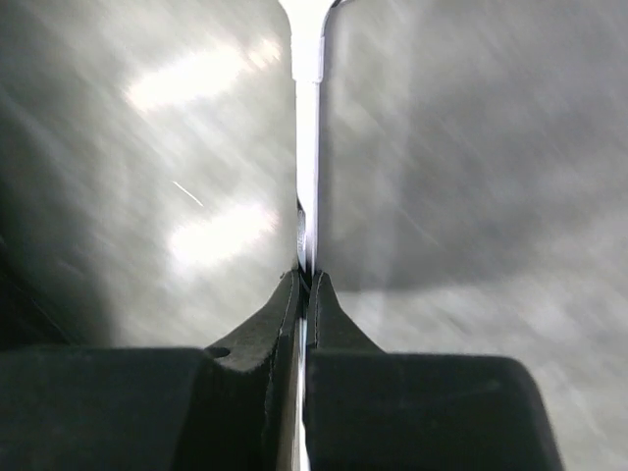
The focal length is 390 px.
- Distance, pixel (x=445, y=245) to pixel (x=541, y=151)? Answer in centimetres. Format: JSON
- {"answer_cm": 4.3}
- i need the depth for pixel (x=295, y=39)
Answer in centimetres. Format: JSON
- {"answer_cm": 11.0}
- For pixel (x=445, y=245) and pixel (x=323, y=302), whose distance to the camera is larger? Format: JSON
- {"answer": "pixel (x=445, y=245)"}
- I want to know how far pixel (x=328, y=80) is from the camera. Answer in centimetres. Format: JSON
- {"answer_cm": 11.8}
- How far is pixel (x=479, y=18) located from pixel (x=328, y=80)? Answer in centimetres. Format: JSON
- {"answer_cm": 4.6}
- whats closer to the camera pixel (x=541, y=151) or pixel (x=342, y=254)
Format: JSON
- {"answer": "pixel (x=541, y=151)"}
